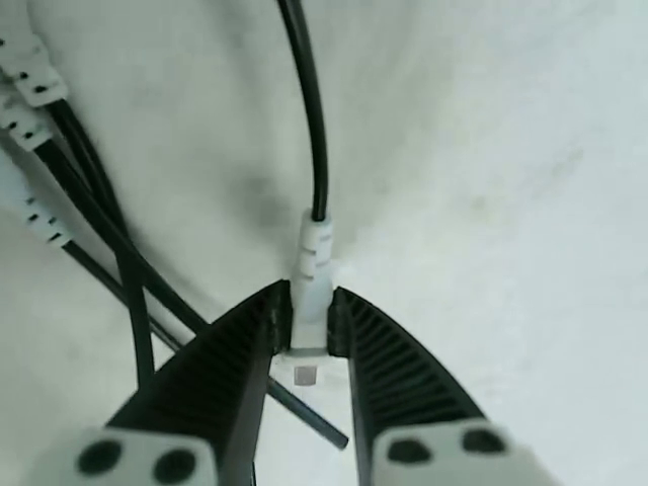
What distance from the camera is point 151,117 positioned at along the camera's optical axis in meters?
0.117

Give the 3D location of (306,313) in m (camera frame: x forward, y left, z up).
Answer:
(0.122, 0.003, -0.020)

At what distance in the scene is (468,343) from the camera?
0.147m

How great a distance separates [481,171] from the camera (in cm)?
11.9

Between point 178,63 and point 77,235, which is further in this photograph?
point 77,235

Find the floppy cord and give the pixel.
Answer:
(309, 112)

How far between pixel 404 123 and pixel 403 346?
0.177ft

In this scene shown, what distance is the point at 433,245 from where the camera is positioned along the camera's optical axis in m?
0.130

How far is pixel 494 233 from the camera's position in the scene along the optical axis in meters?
0.127

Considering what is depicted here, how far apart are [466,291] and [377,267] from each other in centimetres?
2.8

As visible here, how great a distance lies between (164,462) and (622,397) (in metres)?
0.152

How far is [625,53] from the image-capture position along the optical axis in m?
0.104

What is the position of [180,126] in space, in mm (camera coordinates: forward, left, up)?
(117, 35, 28)

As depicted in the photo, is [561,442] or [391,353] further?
[561,442]

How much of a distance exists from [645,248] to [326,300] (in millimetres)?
89

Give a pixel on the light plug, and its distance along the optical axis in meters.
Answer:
[312, 254], 0.115 meters

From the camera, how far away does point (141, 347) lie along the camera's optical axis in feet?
0.468

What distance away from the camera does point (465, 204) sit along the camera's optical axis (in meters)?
0.124
